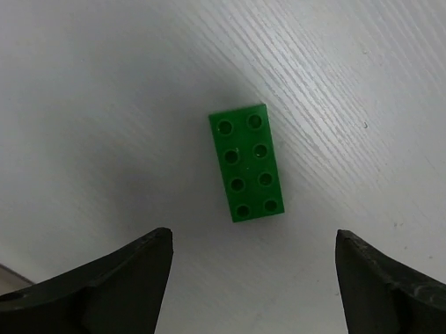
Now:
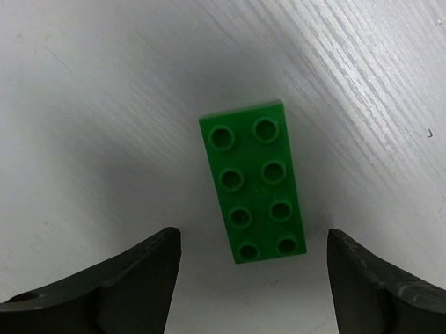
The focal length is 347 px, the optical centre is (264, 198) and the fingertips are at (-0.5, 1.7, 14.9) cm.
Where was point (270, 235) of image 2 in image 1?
[258, 198]
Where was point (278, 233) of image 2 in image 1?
[264, 196]
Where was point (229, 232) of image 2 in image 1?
[228, 196]
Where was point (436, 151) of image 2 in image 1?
[370, 137]
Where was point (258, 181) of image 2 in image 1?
[250, 158]
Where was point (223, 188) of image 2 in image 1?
[226, 163]
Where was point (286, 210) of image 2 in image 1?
[269, 179]
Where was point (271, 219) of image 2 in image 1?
[259, 185]
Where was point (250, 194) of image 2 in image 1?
[244, 168]
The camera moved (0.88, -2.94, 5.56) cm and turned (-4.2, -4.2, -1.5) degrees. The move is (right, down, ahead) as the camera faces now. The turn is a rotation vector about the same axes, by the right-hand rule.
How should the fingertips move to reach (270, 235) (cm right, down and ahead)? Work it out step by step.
Same point in image 1: (258, 198)
Lens distortion: small
Without the rotation = (258, 198) rotated by (4.2, 4.2, 1.5) degrees = (284, 173)
Disparity in y = 173 - 235 = -62 px
Pixels from centre = 173 - 198 = -25 px
Depth = (focal length * move down - pixels from centre * move ahead) / disparity = (347 * (-2.94) - (-25) * 5.56) / (-62) = (-1020.18 - (-139)) / (-62) = -881.18 / (-62) = 14.2 cm
Right of the camera = (x - centre x) * depth / focal length = (270 - 264) * 14.2 / 347 = 0.2 cm
Down from the camera = (y - centre y) * depth / focal length = (235 - 198) * 14.2 / 347 = 1.5 cm
Offset = (right, down, depth) - fingertips = (0.2, 1.5, 14.2) - (-0.5, 1.7, 14.9) = (0.7, -0.2, -0.7) cm
If I closed now, would that point be between the fingertips? yes
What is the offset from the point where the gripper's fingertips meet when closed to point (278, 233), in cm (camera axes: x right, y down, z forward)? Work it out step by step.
Same point in image 1: (264, 196)
Lens distortion: small
Without the rotation = (264, 196) rotated by (4.2, 4.2, 1.5) degrees = (290, 171)
Disparity in y = 171 - 233 = -62 px
Pixels from centre = 171 - 198 = -27 px
Depth = (focal length * move down - pixels from centre * move ahead) / disparity = (347 * (-2.94) - (-27) * 5.56) / (-62) = (-1020.18 - (-150.12)) / (-62) = -870.06 / (-62) = 14.0 cm
Right of the camera = (x - centre x) * depth / focal length = (278 - 264) * 14.0 / 347 = 0.6 cm
Down from the camera = (y - centre y) * depth / focal length = (233 - 198) * 14.0 / 347 = 1.4 cm
Offset = (right, down, depth) - fingertips = (0.6, 1.4, 14.0) - (-0.5, 1.7, 14.9) = (1.1, -0.3, -0.9) cm
If I closed now, would that point be between the fingertips? yes
